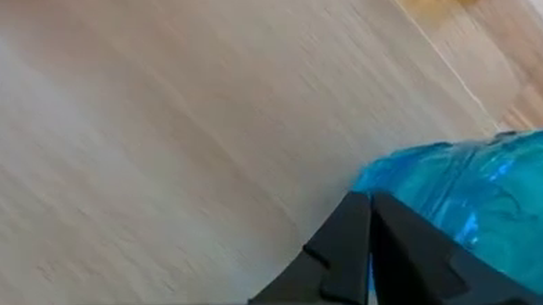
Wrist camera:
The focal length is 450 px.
<question>Which is further into the scene, pixel [340, 158] or pixel [533, 237]?</question>
<answer>pixel [340, 158]</answer>
<question>What's the camera depth reading for pixel [49, 139]?</question>
<answer>14.9 centimetres</answer>
<question>What depth would a depth sensor at the camera report for pixel [457, 284]?</question>
<answer>6.0 centimetres</answer>
<question>Work out how far pixel [219, 232] is from the camera's viewpoint.</question>
<answer>16.0 centimetres</answer>
<question>Distance of pixel [114, 236] from the lens?</question>
<answer>15.3 centimetres</answer>
<question>I need the actual distance from pixel [340, 158] to pixel [114, 236], not the on-screen one.</question>
<answer>8.1 centimetres</answer>
<question>Looking at this photo, what's the depth of pixel [172, 225]?</question>
<answer>15.7 centimetres</answer>
